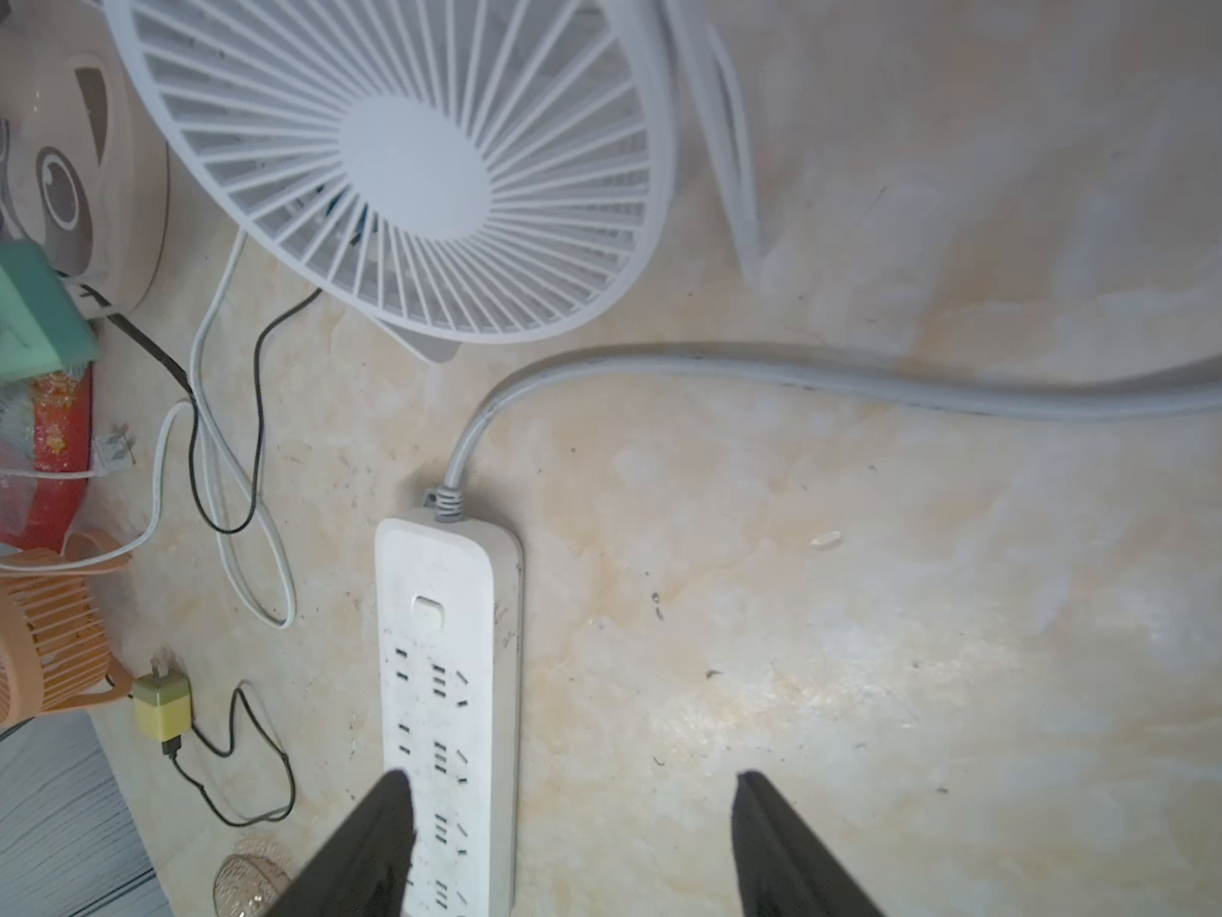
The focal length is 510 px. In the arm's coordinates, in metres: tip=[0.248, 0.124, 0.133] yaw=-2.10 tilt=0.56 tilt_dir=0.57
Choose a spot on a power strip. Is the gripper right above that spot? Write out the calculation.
Power strip: pixel (447, 568)
Going straight down, the gripper lands at: (730, 554)
Gap right in the picture ~ -0.115 m
Gap up in the picture ~ -0.017 m
Picture right, in the arm's axes = (cos(yaw), sin(yaw)) = (cos(-2.10), sin(-2.10)) = (-0.505, -0.863)
Picture up, in the arm's axes = (-sin(yaw), cos(yaw)) = (0.863, -0.505)
Move = gap right * picture right + gap up * picture up = -0.115 * (-0.505, -0.863) + (-0.017) * (0.863, -0.505) = (0.043, 0.108) m
Goal = tip + move = (0.248, 0.124) + (0.043, 0.108) = (0.291, 0.232) m
Length of the move = sqrt(0.043**2 + 0.108**2) = 0.116 m
Lined up (within 0.02 m)? 0.116 >= 0.02, so no
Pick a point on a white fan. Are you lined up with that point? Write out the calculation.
White fan: pixel (438, 147)
Going straight down, the gripper lands at: (730, 554)
Gap right in the picture ~ -0.053 m
Gap up in the picture ~ 0.114 m
Picture right, in the arm's axes = (cos(yaw), sin(yaw)) = (cos(-2.10), sin(-2.10)) = (-0.505, -0.863)
Picture up, in the arm's axes = (-sin(yaw), cos(yaw)) = (0.863, -0.505)
Move = gap right * picture right + gap up * picture up = -0.053 * (-0.505, -0.863) + 0.114 * (0.863, -0.505) = (0.125, -0.012) m
Goal = tip + move = (0.248, 0.124) + (0.125, -0.012) = (0.373, 0.112) m
Length of the move = sqrt(0.125**2 + (-0.012)**2) = 0.126 m
Lined up (within 0.02 m)? 0.126 >= 0.02, so no
